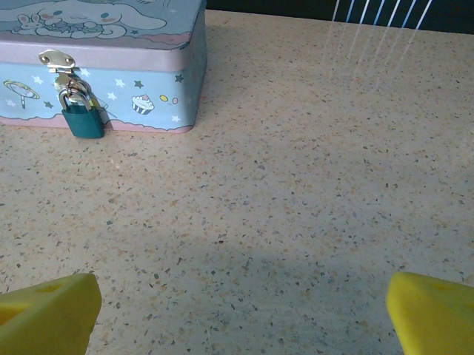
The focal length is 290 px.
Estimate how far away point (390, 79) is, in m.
0.304
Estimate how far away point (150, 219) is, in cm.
19.2
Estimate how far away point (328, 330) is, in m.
0.153
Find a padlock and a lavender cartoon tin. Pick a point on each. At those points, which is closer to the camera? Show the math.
Padlock: pixel (83, 117), depth ~ 22.0 cm
Lavender cartoon tin: pixel (137, 51), depth ~ 18.6 cm
Comparison: 18.6 < 22.0
Answer: lavender cartoon tin
